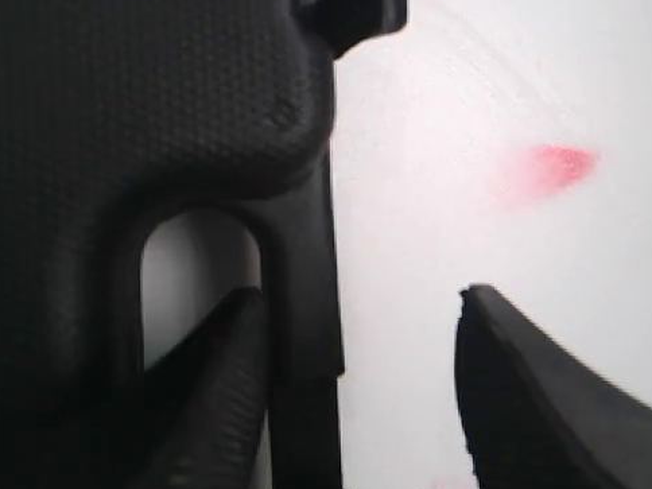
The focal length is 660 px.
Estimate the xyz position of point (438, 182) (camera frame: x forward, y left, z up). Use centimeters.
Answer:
(16.4, -2.8, 1.6)

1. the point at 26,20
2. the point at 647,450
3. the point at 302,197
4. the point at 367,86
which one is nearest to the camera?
the point at 647,450

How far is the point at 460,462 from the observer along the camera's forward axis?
6.68 inches

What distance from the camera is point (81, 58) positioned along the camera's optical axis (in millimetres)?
95

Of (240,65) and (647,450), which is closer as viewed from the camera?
(647,450)

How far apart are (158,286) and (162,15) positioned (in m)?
0.072

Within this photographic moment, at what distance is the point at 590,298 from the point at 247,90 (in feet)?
0.385

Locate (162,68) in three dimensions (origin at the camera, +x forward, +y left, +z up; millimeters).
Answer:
(97, 24, 26)

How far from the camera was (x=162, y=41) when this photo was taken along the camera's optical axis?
96 mm

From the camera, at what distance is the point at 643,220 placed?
17.6cm

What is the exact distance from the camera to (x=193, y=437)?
73 mm

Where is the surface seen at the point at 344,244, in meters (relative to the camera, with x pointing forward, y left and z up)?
(0.161, -0.004, 0.000)

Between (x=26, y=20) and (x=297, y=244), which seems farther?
(x=297, y=244)

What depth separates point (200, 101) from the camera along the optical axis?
0.097 metres

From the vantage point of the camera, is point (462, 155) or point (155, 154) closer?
point (155, 154)

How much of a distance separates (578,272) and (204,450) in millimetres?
125

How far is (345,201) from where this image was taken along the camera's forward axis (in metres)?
0.160

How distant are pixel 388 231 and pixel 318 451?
0.184ft

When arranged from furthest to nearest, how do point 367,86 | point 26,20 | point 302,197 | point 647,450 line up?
point 367,86, point 302,197, point 26,20, point 647,450

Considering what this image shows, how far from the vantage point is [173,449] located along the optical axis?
0.069 metres

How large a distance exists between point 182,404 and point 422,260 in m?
0.095

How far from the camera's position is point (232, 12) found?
98 millimetres
